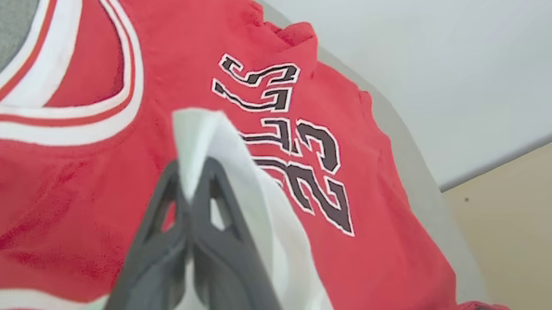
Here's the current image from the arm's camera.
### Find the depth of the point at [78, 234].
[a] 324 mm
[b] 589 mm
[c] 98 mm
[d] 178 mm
[d] 178 mm

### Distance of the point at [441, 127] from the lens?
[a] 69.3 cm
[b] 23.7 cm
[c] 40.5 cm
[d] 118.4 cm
[d] 118.4 cm

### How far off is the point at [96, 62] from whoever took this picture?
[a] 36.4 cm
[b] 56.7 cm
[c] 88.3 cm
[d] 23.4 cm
[d] 23.4 cm

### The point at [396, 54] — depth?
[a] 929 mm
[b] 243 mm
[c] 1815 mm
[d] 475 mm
[a] 929 mm

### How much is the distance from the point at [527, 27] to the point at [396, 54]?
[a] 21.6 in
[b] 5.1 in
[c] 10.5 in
[c] 10.5 in

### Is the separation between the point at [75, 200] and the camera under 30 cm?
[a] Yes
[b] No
[a] Yes

